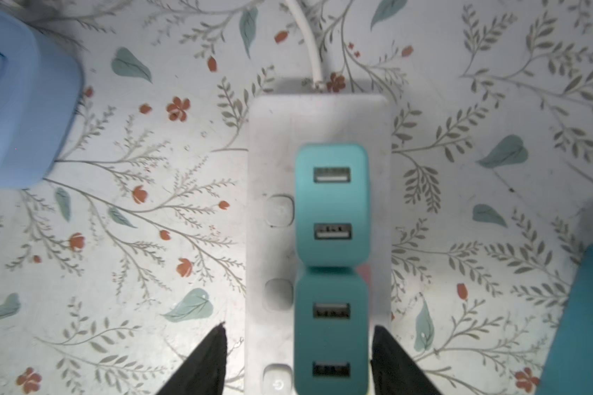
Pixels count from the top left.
move needed by the fingertips to reach the power strip near (270, 145), gripper frame Should be 1.4 cm left, 5.7 cm up and 6.6 cm forward.
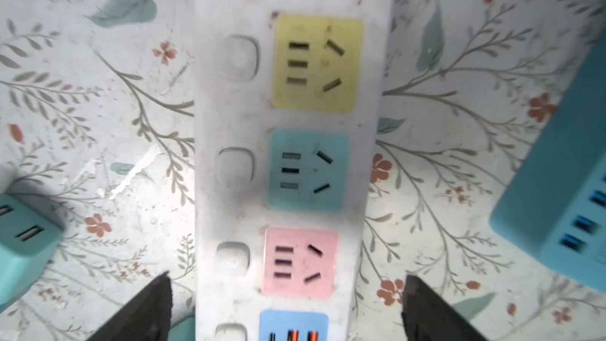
move needed by the fingertips to reach the teal socket block near (588, 206), gripper frame Should be 13.5 cm right, 1.3 cm up and 2.7 cm forward.
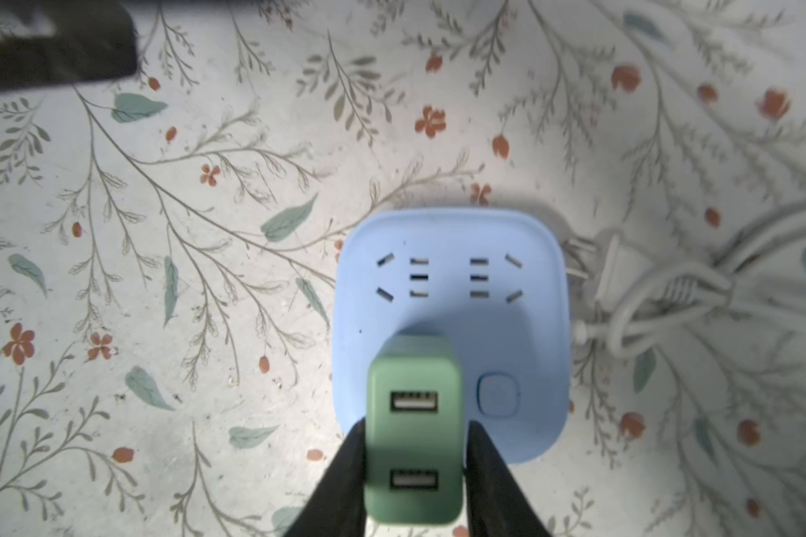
move needed by the fingertips to reach the green plug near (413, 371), gripper frame Should be 0.0 cm left, 2.8 cm up and 0.2 cm back.
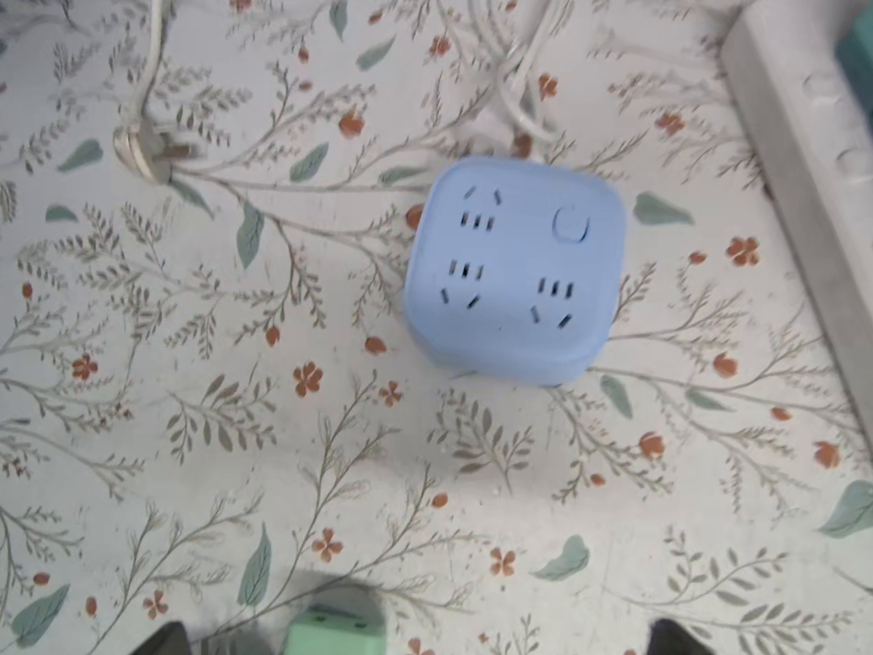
move needed by the fingertips to reach the light blue cube socket near (513, 269), gripper frame Should be 4.7 cm right, 3.6 cm up and 15.4 cm forward.
